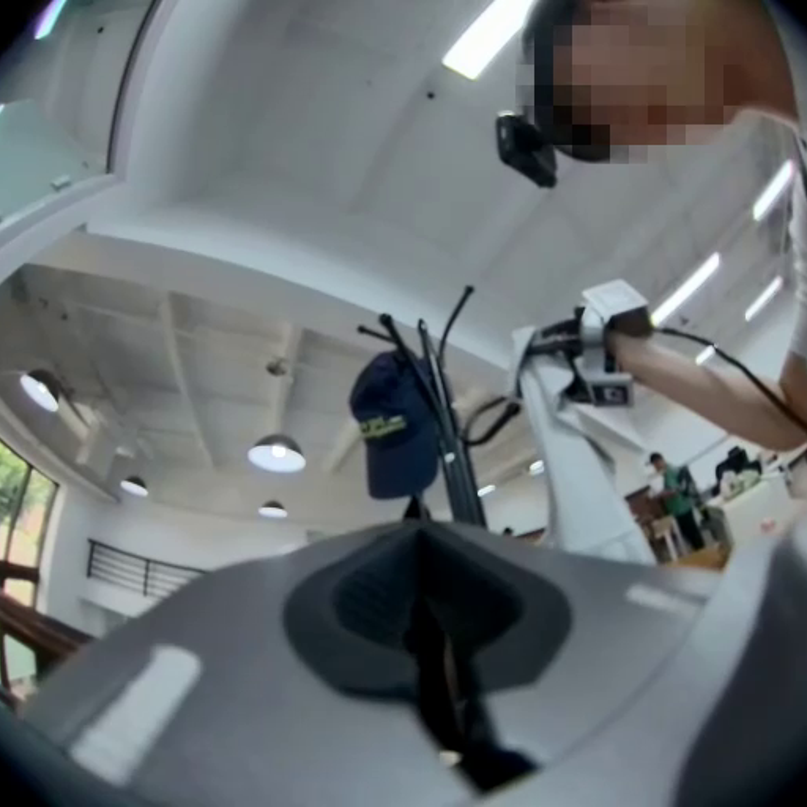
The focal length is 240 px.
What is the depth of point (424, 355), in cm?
52.9
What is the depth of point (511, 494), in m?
6.004
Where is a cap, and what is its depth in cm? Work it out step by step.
Position in the image: (391, 410)
Edges: (380, 355), (411, 495)
Apparent size = sqrt((411 - 380)^2 + (495 - 355)^2) = 143 px
Physical size ≈ 22.5 cm
Depth = focal length * physical size / apparent size = 240 * 22.5 / 143 = 37.8 cm
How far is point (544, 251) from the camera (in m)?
2.227
